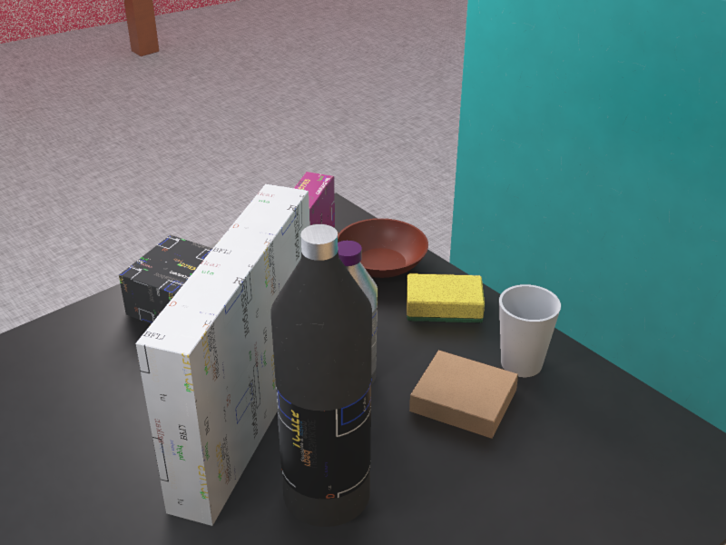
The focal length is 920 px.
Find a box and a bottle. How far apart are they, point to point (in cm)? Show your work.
Box: pixel (220, 356), depth ≈ 83.7 cm
Bottle: pixel (323, 384), depth ≈ 78.8 cm
Offset across the image ≈ 9.8 cm
Depth offset = 83.7 − 78.8 = 4.9 cm
Distance = √(offset across the image² + depth offset²) = √(9.8² + 4.9²) = 11.0 cm
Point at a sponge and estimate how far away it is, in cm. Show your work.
Location: (445, 298)
Edge pixels: (407, 298), (483, 298)
Size in pixels = 483 − 407 = 76 px
Real size ≈ 9.5 cm
Distance from the camera = focal length × real size / size in pixels = 920 × 9.5 / 76 = 115.0 cm
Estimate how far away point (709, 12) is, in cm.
113.3
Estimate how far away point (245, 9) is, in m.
4.405
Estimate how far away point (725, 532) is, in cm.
89.1
